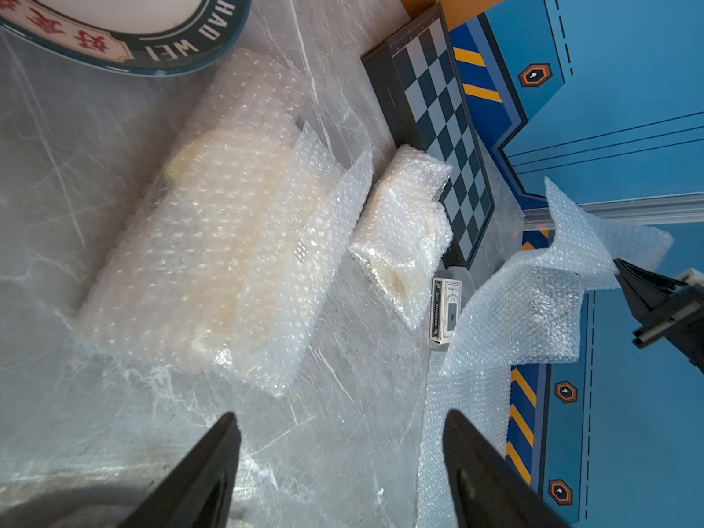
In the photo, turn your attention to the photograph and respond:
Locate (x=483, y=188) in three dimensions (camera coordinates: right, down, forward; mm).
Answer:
(221, -119, 502)

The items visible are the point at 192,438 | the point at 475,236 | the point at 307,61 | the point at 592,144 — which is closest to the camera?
the point at 192,438

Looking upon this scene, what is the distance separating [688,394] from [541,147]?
521mm

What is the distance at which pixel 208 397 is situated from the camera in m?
0.221

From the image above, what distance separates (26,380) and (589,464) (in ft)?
2.947

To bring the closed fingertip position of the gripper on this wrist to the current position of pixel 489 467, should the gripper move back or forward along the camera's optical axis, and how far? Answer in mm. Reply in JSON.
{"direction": "back", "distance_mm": 23}

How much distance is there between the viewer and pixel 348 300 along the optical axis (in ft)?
1.077

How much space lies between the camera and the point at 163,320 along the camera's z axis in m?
0.160

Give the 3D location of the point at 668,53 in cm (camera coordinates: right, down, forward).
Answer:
(41.8, -26.1, 39.9)

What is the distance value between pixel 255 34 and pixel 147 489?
32.9 cm

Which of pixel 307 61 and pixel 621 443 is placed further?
pixel 621 443

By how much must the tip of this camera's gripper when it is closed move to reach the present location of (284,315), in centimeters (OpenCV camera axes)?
(-4.8, -1.3, 12.2)

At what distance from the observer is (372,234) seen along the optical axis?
0.299m

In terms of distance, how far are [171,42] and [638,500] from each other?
95.7 centimetres

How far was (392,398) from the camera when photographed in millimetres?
389

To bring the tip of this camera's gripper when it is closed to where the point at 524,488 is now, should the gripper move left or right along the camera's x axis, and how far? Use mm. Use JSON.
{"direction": "right", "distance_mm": 41}

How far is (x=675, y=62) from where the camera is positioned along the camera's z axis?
0.405m

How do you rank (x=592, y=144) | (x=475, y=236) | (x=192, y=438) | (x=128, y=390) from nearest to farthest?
(x=128, y=390) < (x=192, y=438) < (x=475, y=236) < (x=592, y=144)

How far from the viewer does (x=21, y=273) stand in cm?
15.1

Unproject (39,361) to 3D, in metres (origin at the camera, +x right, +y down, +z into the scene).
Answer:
(-0.170, 0.050, 0.156)

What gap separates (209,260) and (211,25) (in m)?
0.159

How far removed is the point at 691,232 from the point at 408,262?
0.717 m

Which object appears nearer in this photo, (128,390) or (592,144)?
(128,390)

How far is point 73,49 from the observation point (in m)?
0.150

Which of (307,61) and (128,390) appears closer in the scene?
(128,390)

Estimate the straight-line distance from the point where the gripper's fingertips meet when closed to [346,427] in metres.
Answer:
0.260

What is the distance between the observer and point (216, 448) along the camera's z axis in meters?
0.075
